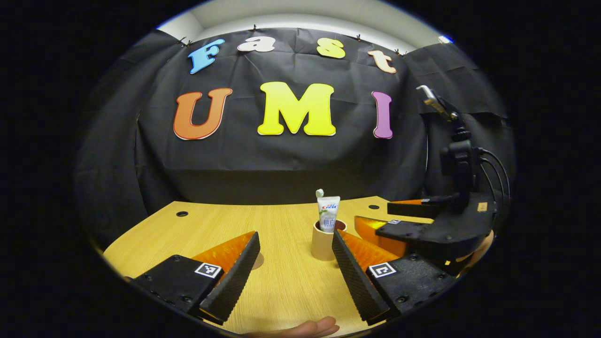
Guess how far the cup located at column 323, row 244 is from the lens. Use mm.
=> Close to 268 mm.
Is the spot at pixel column 183, row 157 or is the spot at pixel column 281, row 281 the farther one from the camera?
=> My answer is the spot at pixel column 183, row 157.
how far is the spot at pixel column 285, row 244 from the cup located at column 323, row 244 in real life
Use mm.
=> It's about 131 mm.
Based on this photo, what's the distance between the spot at pixel column 285, row 197 and the spot at pixel column 249, row 193, in mm?
=> Best guess: 156 mm.
What's the depth of the spot at pixel column 327, row 235 in this frame, in mm?
=> That's 259 mm.
In this picture, how far from the camera is the spot at pixel column 249, row 193, in mm?
=> It's 611 mm away.
does the spot at pixel column 285, row 244 sit further than 720 mm away from the lens
=> No
